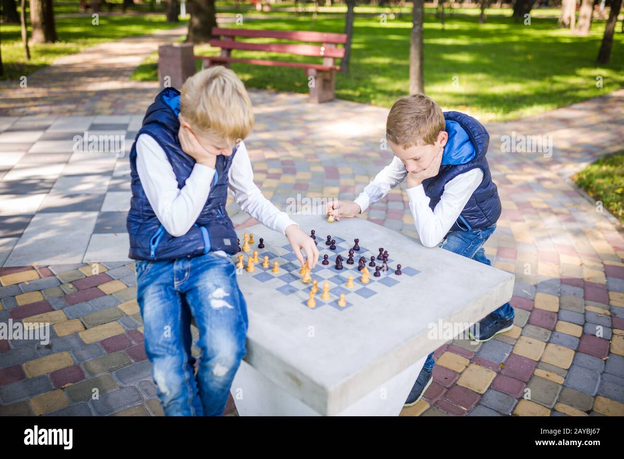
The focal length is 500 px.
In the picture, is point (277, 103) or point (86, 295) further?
point (277, 103)

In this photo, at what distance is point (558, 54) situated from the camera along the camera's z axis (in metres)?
15.7

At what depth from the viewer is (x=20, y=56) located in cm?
1360

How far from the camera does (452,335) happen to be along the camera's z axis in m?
2.01

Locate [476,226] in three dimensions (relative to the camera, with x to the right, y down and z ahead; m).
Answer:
(0.97, -0.02, 2.98)

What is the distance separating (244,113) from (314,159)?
171 inches

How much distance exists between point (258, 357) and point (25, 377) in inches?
64.6

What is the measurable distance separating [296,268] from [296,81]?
9.50 metres

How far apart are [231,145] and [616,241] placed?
158 inches

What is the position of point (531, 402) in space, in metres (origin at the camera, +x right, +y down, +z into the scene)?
(1.17, 0.92, 2.69)

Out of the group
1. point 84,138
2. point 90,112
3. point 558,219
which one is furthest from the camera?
point 90,112

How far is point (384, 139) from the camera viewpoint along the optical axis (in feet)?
23.9

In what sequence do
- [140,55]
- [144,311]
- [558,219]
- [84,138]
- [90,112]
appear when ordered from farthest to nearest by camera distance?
[140,55]
[90,112]
[84,138]
[558,219]
[144,311]

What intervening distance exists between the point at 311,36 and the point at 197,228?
8.05m

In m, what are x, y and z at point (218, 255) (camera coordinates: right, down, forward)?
(-0.41, 0.11, 2.23)

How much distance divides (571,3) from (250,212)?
26064 mm

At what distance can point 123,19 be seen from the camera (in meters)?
27.2

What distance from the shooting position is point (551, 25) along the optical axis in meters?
25.4

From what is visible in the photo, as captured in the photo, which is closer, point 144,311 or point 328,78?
point 144,311

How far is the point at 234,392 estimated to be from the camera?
7.88ft

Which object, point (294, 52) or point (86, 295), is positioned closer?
point (86, 295)

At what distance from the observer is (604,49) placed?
13672 mm

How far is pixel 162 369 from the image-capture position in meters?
1.90
